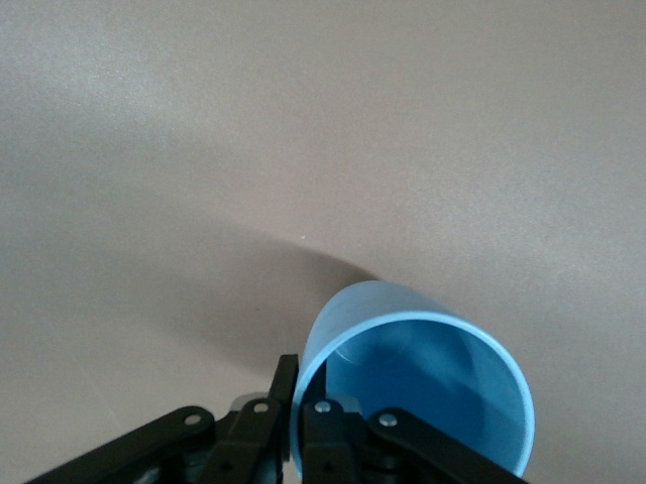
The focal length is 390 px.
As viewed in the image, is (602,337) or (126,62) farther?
(602,337)

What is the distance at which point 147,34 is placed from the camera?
0.628 feet

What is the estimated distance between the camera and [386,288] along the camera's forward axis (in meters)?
0.185

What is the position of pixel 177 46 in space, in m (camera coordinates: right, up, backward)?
(-0.074, 0.099, -0.193)

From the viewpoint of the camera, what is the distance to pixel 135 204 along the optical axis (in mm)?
202

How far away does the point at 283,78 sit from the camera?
0.196m

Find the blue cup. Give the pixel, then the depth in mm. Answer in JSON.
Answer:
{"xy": [424, 378], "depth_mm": 189}

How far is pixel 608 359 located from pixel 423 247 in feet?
0.415

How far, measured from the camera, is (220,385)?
0.217m

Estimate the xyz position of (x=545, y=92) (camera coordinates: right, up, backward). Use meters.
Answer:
(0.114, 0.080, -0.201)

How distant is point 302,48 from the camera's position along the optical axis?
0.638 feet

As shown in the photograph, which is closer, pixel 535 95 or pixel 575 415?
pixel 535 95

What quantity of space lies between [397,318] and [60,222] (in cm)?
18.4

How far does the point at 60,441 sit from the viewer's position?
219mm

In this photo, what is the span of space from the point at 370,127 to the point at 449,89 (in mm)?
45

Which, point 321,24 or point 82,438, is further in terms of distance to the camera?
point 82,438

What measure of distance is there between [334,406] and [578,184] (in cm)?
17.9

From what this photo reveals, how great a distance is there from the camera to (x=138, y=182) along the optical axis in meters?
0.201
